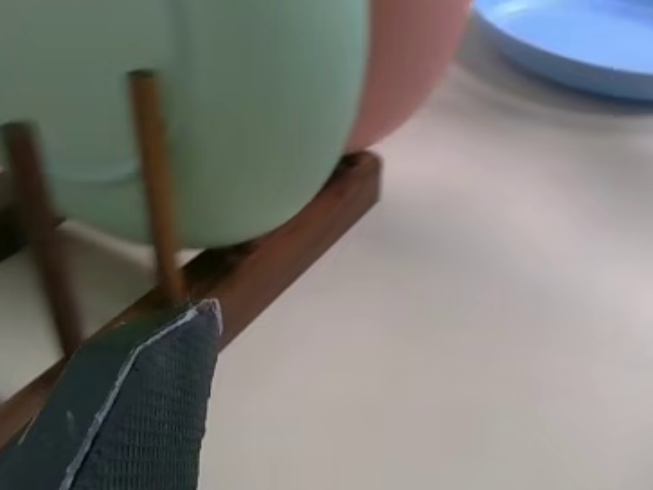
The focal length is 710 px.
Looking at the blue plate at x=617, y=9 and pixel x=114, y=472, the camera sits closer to pixel x=114, y=472.
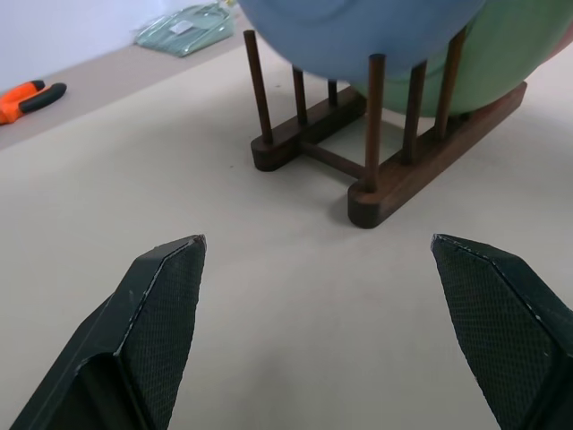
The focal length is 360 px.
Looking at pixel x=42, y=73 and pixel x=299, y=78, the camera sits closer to pixel x=299, y=78.
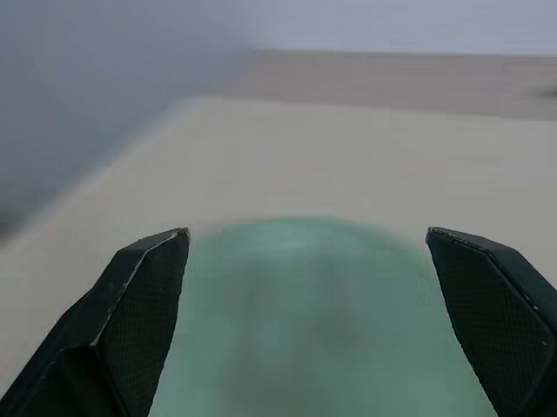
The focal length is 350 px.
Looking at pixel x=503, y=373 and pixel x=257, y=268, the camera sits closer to pixel x=503, y=373.
